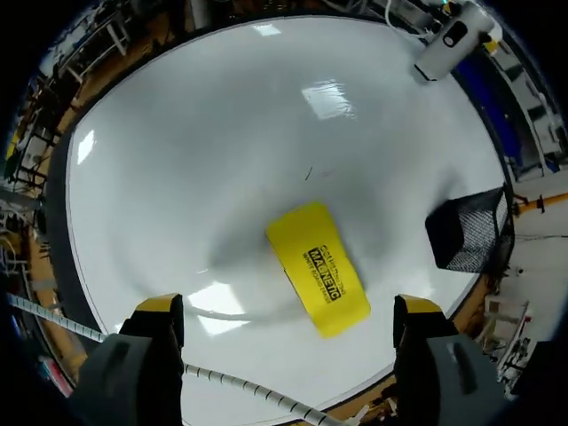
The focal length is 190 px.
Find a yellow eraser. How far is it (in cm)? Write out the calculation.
Pixel: (304, 239)
Opposite edges: (292, 283), (346, 256)
Apparent size = √((346 - 292)² + (283 - 256)²) = 60 px
Actual size ≈ 4.6 cm
Depth = focal length × actual size / apparent size = 190 × 4.6 / 60 = 14.6 cm
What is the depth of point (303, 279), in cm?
13.5
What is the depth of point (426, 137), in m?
0.191
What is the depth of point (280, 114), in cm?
17.2
